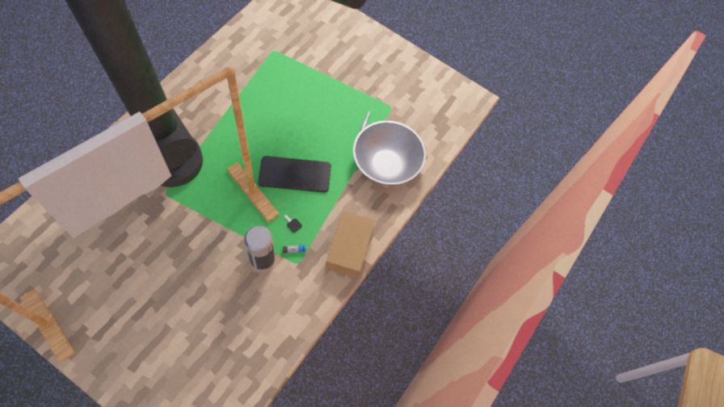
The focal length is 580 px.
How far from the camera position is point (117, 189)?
927 millimetres

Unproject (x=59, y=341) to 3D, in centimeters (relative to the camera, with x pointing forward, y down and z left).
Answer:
(112.0, 26.6, 58.4)

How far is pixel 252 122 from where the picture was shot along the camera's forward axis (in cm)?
137.7

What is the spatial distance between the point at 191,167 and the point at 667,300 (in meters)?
1.836

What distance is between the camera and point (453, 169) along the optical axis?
92.25 inches

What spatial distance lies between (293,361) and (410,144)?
0.556 meters

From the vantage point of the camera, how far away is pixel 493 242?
222.3 centimetres

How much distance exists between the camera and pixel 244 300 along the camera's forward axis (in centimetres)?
119.8

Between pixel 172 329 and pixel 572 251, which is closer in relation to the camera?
pixel 572 251

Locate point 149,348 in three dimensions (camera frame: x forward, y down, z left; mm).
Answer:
(1141, 285, 419)

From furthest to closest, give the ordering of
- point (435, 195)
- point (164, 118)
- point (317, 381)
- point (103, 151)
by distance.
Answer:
point (435, 195) > point (317, 381) > point (164, 118) > point (103, 151)

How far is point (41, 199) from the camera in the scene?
0.823 meters

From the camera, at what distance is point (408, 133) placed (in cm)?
135.4

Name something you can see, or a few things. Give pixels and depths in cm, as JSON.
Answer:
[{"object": "bowl", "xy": [389, 153], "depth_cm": 137.1}, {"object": "phone", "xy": [294, 174], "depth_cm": 132.0}, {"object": "key", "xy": [293, 224], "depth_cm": 127.4}, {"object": "box", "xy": [350, 244], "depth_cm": 122.0}]

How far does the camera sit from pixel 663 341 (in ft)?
6.957

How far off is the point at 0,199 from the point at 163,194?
1.659 ft

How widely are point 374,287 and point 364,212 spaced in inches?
33.50

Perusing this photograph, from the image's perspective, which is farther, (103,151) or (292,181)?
(292,181)
